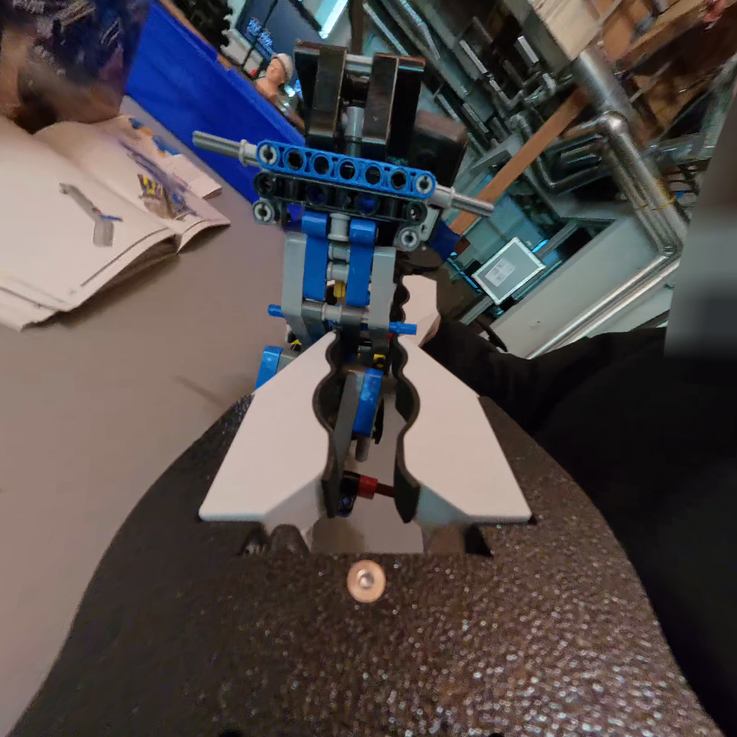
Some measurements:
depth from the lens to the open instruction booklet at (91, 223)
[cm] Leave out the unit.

17

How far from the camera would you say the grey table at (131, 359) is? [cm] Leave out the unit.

16

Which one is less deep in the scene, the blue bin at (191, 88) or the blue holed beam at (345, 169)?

blue holed beam

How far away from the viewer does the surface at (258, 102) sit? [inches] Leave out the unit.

22

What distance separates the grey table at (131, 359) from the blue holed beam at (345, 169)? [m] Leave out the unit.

0.14

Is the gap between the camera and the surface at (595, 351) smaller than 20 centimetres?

No

